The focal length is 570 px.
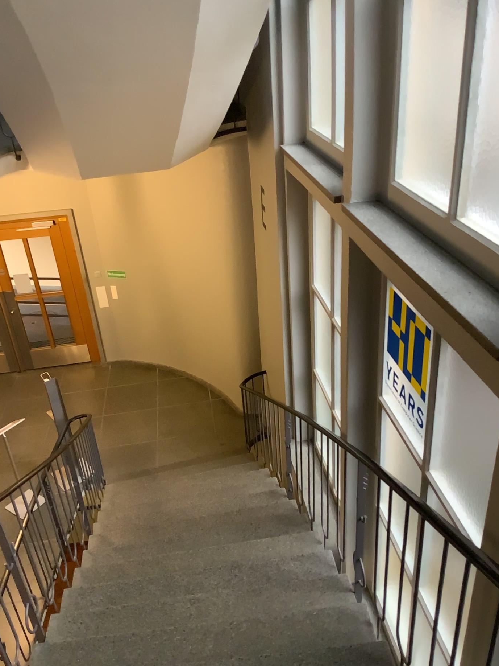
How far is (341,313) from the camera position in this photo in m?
3.76

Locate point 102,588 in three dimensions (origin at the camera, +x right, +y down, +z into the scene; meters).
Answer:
(-0.86, 1.49, 3.38)

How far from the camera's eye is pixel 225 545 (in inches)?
153

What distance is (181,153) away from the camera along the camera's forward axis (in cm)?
476

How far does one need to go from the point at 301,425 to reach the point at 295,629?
1741 mm

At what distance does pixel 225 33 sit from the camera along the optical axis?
2.90 meters

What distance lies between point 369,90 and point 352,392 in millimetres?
1770

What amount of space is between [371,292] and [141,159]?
242 cm

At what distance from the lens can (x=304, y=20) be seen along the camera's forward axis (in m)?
3.92

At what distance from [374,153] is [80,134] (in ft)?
6.68

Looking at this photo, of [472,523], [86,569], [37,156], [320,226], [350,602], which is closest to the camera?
[472,523]

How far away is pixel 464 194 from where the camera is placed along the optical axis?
2125 millimetres

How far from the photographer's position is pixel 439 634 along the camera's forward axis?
2.04m

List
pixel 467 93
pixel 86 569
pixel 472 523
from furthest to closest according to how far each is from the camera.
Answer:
pixel 86 569 > pixel 472 523 > pixel 467 93

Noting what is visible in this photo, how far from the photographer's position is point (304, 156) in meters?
4.19

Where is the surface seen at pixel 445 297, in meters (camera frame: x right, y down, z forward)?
(0.65, -0.12, 1.91)

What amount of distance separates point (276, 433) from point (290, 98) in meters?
2.64

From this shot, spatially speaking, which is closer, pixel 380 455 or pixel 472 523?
pixel 472 523

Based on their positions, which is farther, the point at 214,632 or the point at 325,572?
the point at 325,572

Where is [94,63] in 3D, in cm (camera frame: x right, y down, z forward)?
(-77, -135, 285)

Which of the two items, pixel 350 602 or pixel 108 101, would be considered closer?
pixel 350 602

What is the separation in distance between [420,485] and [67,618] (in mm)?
1966

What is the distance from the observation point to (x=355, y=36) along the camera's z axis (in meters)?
2.55
